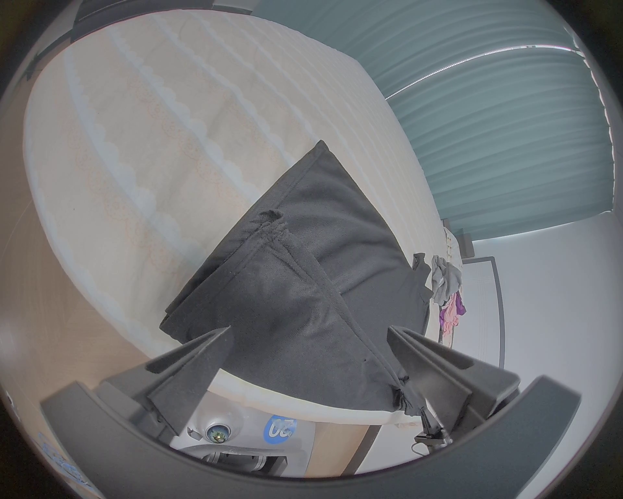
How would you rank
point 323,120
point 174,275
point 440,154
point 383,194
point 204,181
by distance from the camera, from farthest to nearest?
1. point 440,154
2. point 383,194
3. point 323,120
4. point 204,181
5. point 174,275

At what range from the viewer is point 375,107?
56.1 cm

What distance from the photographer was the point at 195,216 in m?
0.117

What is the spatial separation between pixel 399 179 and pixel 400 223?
0.618 feet

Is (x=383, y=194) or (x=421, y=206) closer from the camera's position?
(x=383, y=194)

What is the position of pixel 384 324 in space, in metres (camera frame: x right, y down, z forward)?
(0.132, 0.136, 0.277)

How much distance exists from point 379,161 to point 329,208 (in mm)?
298

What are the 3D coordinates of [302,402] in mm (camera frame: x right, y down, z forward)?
(-10, 181, 158)

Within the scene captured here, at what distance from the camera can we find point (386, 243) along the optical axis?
316mm

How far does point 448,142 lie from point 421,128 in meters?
0.269

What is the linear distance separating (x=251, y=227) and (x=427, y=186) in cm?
132.9

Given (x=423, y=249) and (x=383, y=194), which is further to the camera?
(x=423, y=249)

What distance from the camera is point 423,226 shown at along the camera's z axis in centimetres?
63.0

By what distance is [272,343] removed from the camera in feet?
0.451

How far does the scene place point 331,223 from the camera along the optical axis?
0.213 metres

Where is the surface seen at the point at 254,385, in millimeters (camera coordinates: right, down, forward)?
(-53, 128, 127)

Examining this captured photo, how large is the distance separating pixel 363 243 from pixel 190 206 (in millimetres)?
232

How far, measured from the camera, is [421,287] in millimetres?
456

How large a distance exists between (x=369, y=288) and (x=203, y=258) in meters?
0.228

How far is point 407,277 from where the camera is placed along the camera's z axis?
382mm

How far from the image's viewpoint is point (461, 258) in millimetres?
1411

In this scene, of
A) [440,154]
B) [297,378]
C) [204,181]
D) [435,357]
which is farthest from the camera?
[440,154]

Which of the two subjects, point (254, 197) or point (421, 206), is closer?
point (254, 197)
